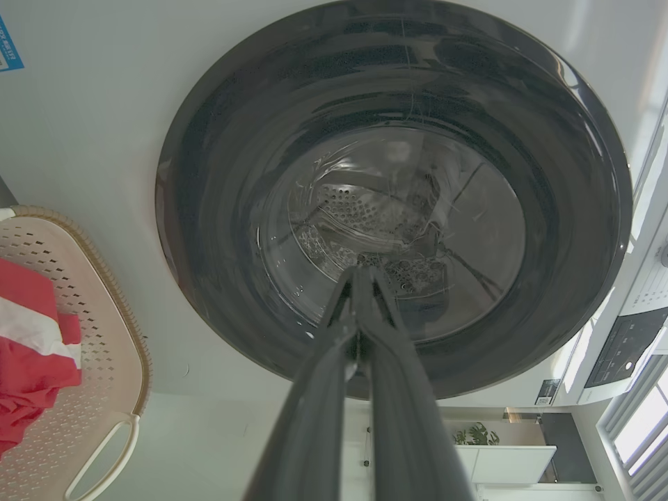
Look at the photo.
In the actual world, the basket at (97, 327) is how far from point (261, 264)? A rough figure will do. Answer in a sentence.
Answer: The direct distance between the basket at (97, 327) and point (261, 264) works out to 0.23 m.
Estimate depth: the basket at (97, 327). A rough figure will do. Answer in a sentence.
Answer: From the lens, the basket at (97, 327) is about 0.43 m away.
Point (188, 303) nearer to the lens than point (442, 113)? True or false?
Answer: false
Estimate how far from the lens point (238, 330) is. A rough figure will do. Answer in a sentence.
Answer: From the lens, point (238, 330) is about 0.46 m away.
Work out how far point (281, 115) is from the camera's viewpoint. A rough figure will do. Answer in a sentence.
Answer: From where the picture was taken, point (281, 115) is about 0.31 m away.
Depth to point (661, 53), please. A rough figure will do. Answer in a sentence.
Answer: The camera is separated from point (661, 53) by 0.25 m.
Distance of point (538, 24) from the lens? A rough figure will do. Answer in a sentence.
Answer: The estimated depth of point (538, 24) from the camera is 0.25 m.
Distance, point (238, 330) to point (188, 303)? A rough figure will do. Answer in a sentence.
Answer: The actual distance between point (238, 330) and point (188, 303) is close to 0.08 m.
